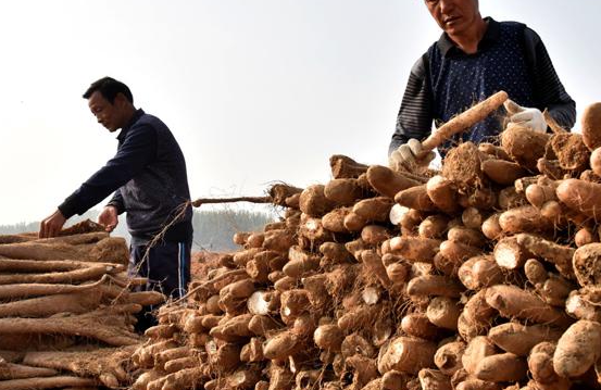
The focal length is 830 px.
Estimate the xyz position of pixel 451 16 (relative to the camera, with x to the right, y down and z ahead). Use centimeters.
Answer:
(66, -78, 359)

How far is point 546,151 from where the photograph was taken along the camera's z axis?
2420mm

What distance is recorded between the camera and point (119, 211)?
6200 millimetres

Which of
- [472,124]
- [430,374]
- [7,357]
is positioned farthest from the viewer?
[7,357]

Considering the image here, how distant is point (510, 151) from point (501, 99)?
1.88 ft

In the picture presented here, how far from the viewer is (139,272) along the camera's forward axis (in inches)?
232

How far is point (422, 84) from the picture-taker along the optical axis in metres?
3.81

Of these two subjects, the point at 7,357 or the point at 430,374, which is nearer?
the point at 430,374

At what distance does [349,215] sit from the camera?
3044mm

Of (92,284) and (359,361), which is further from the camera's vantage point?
(92,284)

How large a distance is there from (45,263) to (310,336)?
3.03 metres

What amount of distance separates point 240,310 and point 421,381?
46.9 inches

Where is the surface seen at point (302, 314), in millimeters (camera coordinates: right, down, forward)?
(9, 468, 3241)

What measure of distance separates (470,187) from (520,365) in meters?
0.61

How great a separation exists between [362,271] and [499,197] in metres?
0.65

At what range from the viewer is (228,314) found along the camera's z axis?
364 centimetres

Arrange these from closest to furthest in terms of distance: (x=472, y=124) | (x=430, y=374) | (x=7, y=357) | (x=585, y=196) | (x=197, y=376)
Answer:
(x=585, y=196) < (x=430, y=374) < (x=472, y=124) < (x=197, y=376) < (x=7, y=357)

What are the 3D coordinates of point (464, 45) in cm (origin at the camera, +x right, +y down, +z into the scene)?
(73, -67, 367)

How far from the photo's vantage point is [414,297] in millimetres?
2693

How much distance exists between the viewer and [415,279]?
8.70 feet

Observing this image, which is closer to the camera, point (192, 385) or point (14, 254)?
point (192, 385)

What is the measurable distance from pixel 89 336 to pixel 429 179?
318cm

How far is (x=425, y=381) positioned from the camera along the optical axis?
8.43 ft
